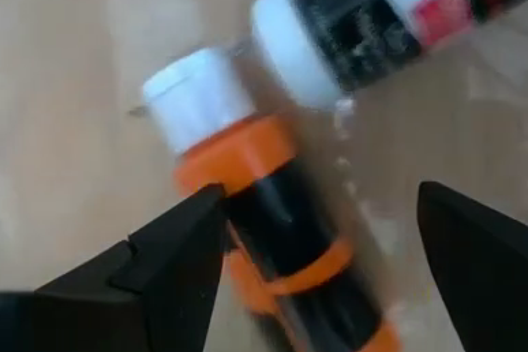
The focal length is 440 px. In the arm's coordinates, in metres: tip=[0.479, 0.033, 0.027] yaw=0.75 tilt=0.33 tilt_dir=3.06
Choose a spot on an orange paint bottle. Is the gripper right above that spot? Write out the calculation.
Orange paint bottle: at (303, 292)
Going straight down, the gripper lands at: (329, 177)
Error right in the image ≈ -0.003 m
Error up in the image ≈ -0.026 m
Image right, in the arm's axes = (cos(yaw), sin(yaw)) = (cos(0.75), sin(0.75)) = (0.732, 0.682)
Image up, in the arm's axes = (-sin(yaw), cos(yaw)) = (-0.682, 0.732)
Move = error right * image right + error up * image up = -0.003 * (0.732, 0.682) + (-0.026) * (-0.682, 0.732) = (0.016, -0.021) m
Target = tip + move = (0.479, 0.033) + (0.016, -0.021) = (0.495, 0.012) m
Distance to move = sqrt(0.016^2 + (-0.021)^2) = 0.026 m
Lined up (within 0.02 m)? 0.026 >= 0.02, so no
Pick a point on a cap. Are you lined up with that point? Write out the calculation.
Cap: at (197, 97)
Going straight down, the gripper lands at: (329, 177)
Error right in the image ≈ -0.032 m
Error up in the image ≈ 0.024 m
Image right, in the arm's axes = (cos(yaw), sin(yaw)) = (cos(0.75), sin(0.75)) = (0.732, 0.682)
Image up, in the arm's axes = (-sin(yaw), cos(yaw)) = (-0.682, 0.732)
Move = error right * image right + error up * image up = -0.032 * (0.732, 0.682) + 0.024 * (-0.682, 0.732) = (-0.040, -0.004) m
Target = tip + move = (0.479, 0.033) + (-0.040, -0.004) = (0.439, 0.029) m
Distance to move = sqrt((-0.040)^2 + (-0.004)^2) = 0.040 m
Lined up (within 0.02 m)? 0.040 >= 0.02, so no
